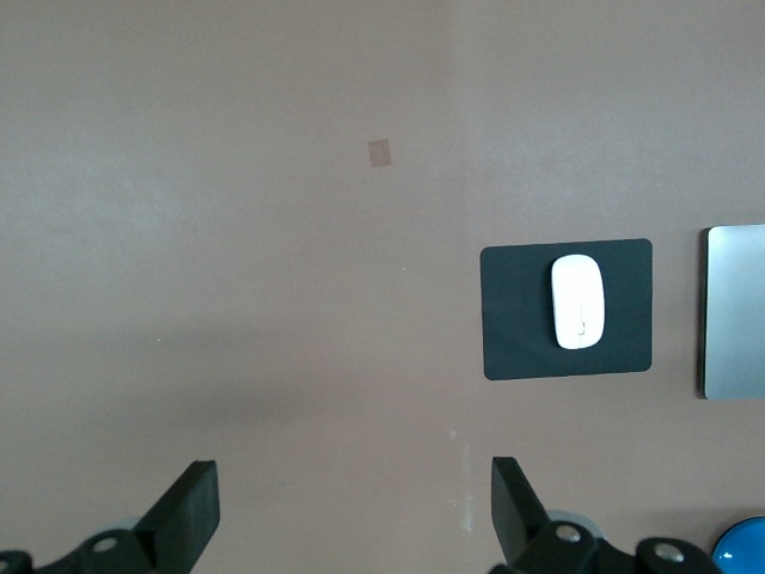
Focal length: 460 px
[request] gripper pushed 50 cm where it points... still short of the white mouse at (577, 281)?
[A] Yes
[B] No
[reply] B
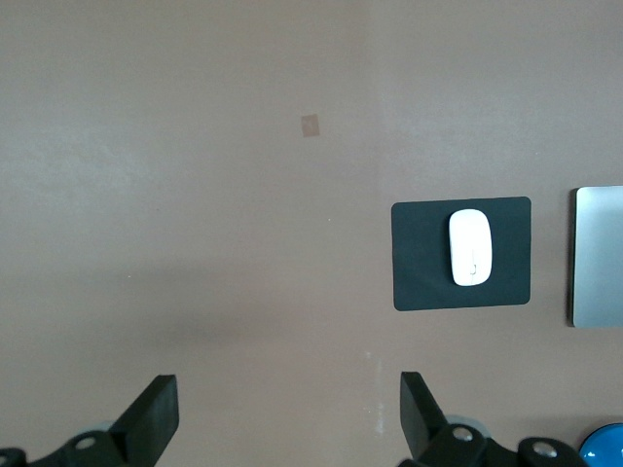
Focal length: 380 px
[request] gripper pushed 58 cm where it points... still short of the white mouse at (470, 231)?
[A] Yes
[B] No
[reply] B
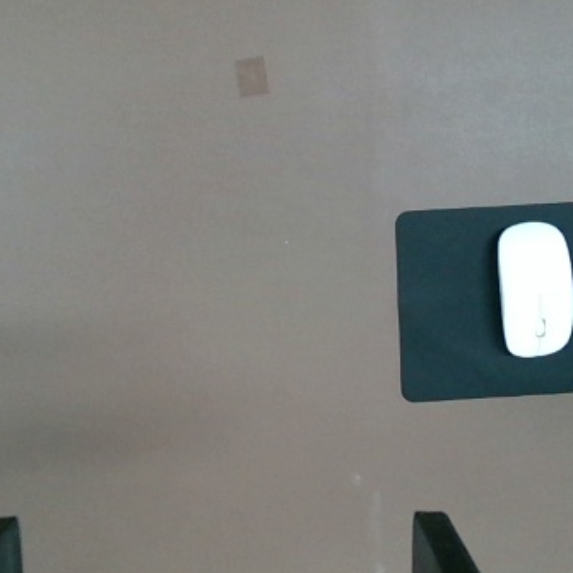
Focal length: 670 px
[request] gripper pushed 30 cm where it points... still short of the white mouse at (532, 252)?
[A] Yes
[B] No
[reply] A
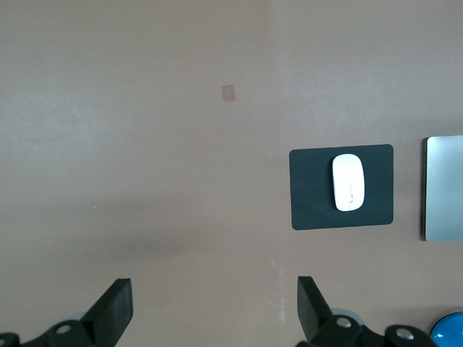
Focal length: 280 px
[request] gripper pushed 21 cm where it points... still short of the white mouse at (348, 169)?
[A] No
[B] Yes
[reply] B
